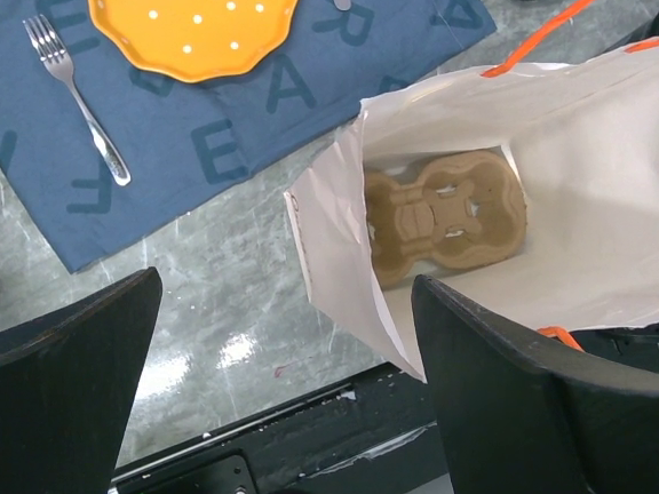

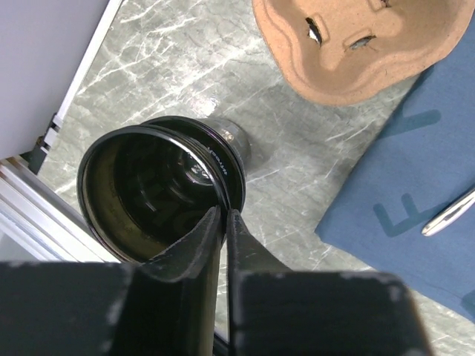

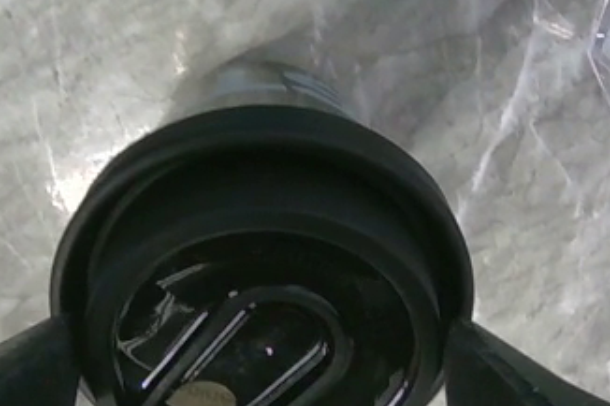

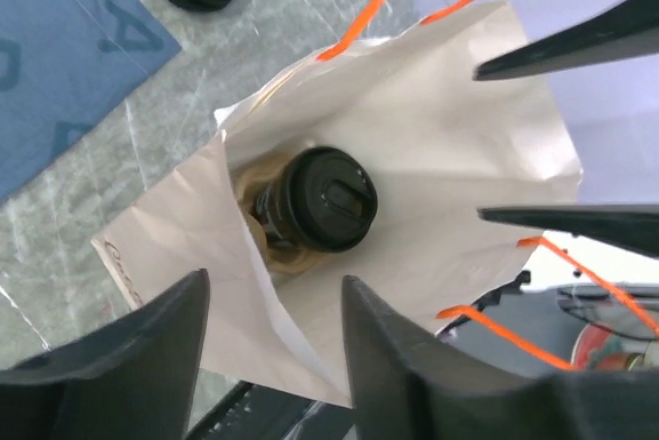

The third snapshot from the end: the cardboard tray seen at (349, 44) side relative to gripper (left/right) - Right
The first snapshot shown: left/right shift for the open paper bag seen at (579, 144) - Right: 20.8 cm
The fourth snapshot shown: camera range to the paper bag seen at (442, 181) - 33.8 cm
